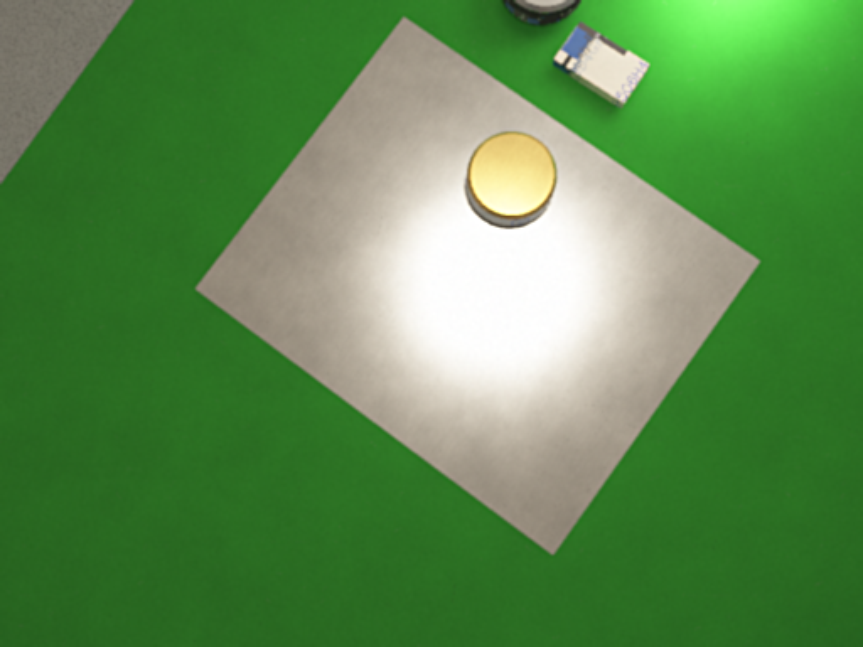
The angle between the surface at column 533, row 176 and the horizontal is 0°.
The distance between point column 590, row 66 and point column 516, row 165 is 13.0 cm.
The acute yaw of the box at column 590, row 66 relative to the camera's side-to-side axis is 35°.
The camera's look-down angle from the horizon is 83°.
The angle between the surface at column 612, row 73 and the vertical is 90°.
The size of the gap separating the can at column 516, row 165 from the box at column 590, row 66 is 8.1 cm.
